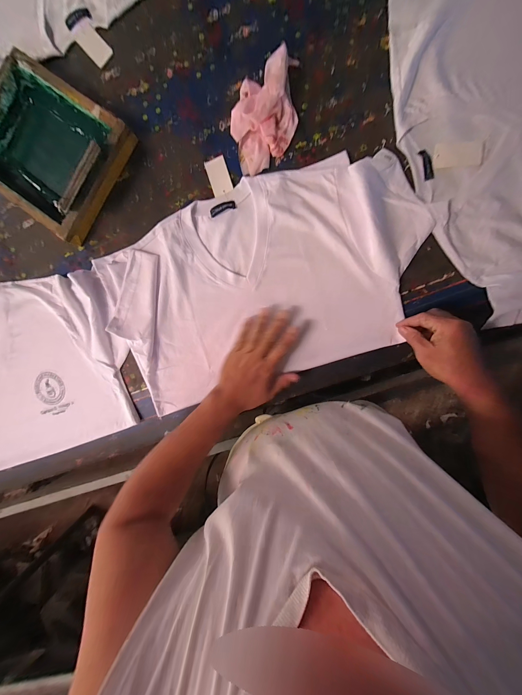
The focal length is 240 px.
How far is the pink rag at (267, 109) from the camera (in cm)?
42.1
